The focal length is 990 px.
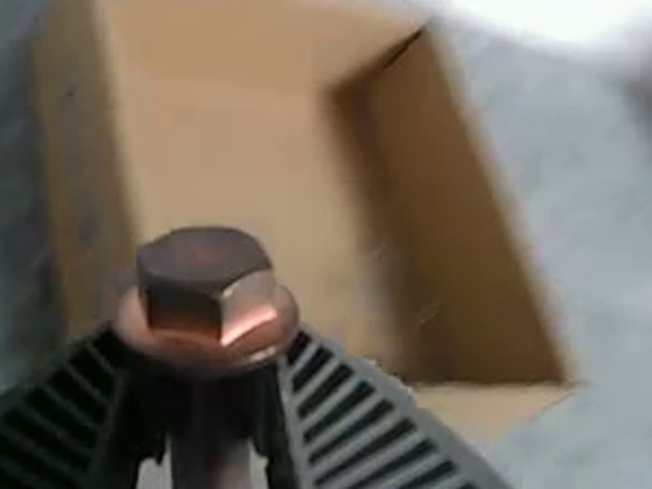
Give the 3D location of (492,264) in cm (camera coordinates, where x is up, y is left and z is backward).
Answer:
(-0.7, -5.8, -35.2)

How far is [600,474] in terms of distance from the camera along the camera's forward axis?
1.281ft

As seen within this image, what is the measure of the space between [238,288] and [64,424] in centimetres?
2.3

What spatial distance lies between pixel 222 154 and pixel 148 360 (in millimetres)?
251

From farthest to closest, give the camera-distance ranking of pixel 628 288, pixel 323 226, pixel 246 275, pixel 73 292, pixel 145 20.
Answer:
1. pixel 628 288
2. pixel 323 226
3. pixel 145 20
4. pixel 73 292
5. pixel 246 275

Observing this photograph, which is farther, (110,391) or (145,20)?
(145,20)

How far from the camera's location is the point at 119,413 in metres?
0.11

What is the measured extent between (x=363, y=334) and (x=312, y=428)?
25.1 cm

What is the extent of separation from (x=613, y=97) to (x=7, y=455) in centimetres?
51.1

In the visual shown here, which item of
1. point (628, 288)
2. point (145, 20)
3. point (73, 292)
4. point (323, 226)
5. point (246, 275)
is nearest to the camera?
point (246, 275)

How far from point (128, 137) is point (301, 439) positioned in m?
0.18

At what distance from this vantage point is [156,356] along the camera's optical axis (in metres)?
0.11

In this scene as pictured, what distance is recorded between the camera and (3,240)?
0.28 m

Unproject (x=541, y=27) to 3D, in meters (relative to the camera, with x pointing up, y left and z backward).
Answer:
(0.115, -0.114, -0.530)

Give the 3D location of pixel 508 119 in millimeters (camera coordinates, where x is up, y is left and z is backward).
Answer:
(61, -88, -485)

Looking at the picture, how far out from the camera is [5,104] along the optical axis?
310mm

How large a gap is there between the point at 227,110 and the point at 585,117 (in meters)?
0.24

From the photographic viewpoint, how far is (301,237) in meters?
0.36

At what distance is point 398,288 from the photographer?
0.37 metres

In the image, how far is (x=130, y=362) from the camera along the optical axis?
11.2 cm

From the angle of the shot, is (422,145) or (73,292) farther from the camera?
(422,145)

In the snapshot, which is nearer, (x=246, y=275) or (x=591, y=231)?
(x=246, y=275)

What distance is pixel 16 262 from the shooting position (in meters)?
0.28
